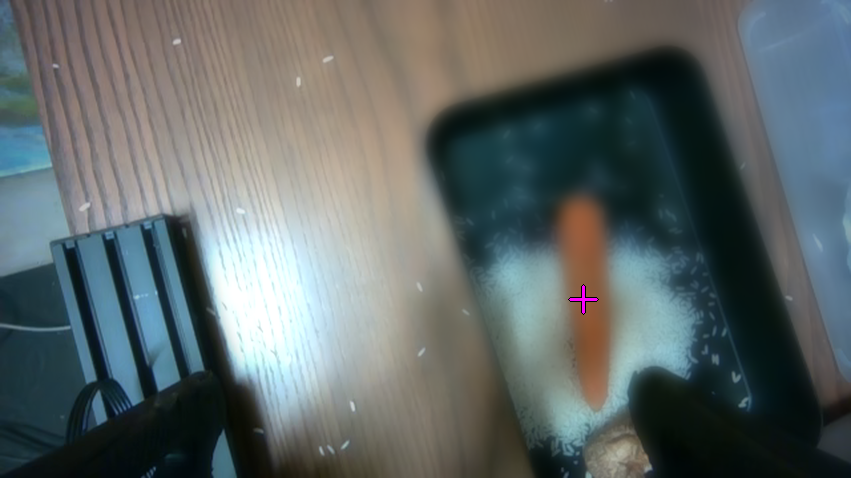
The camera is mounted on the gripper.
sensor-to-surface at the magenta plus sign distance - 26.0 centimeters
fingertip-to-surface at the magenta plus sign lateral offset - Right by 9.5 centimeters
